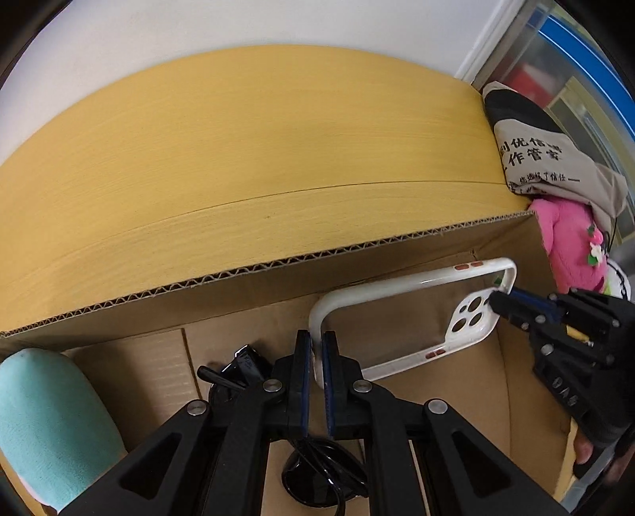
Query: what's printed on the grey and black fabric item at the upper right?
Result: dark Chinese characters
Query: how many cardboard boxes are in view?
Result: one
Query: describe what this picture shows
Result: A black gripper reaches over an open cardboard box holding a white looped frame and a black cabled item, next to a yellow wooden surface, with a second black gripper at the right.
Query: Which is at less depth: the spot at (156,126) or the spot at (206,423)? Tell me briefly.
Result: Should be the spot at (206,423).
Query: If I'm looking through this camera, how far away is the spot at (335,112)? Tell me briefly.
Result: Roughly 25.5 cm.
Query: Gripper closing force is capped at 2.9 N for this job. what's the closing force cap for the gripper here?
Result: The gripper closing force is capped at 2.9 N.
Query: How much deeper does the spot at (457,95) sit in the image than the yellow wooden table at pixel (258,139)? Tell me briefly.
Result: Roughly 15.6 cm.
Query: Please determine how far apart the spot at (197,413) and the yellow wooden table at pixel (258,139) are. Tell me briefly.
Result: About 24.2 cm, straight-line.
